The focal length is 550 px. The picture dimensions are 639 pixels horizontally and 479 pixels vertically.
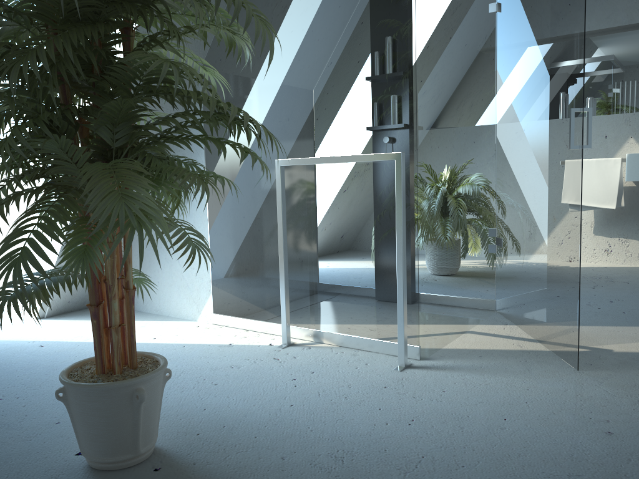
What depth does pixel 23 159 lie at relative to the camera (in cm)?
137

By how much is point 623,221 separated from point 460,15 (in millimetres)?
2478

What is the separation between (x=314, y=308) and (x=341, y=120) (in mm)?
878

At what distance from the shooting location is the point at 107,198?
1.08 m

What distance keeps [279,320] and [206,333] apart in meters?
0.40

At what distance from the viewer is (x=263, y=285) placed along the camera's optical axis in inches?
110

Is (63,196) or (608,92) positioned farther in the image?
(608,92)

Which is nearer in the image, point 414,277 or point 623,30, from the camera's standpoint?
point 414,277

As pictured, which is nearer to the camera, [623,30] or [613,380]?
[613,380]

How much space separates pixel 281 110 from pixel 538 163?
1.19m

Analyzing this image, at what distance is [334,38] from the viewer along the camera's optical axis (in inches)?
94.4

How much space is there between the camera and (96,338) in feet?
4.92

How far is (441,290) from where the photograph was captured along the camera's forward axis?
3313 mm

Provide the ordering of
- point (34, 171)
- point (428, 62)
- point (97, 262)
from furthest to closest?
point (428, 62) > point (34, 171) > point (97, 262)

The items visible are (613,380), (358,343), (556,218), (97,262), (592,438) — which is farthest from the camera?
(358,343)

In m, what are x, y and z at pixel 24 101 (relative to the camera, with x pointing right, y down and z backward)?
(-0.68, -0.32, -1.27)

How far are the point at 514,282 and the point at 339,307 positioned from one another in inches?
37.3

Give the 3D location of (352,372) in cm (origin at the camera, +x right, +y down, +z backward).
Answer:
(13, 53, -220)

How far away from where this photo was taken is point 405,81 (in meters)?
2.23

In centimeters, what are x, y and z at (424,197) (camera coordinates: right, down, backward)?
(63, -25, -332)

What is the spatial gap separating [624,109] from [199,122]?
4.28 meters

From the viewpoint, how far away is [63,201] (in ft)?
4.36

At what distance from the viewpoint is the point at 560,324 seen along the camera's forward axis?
228cm
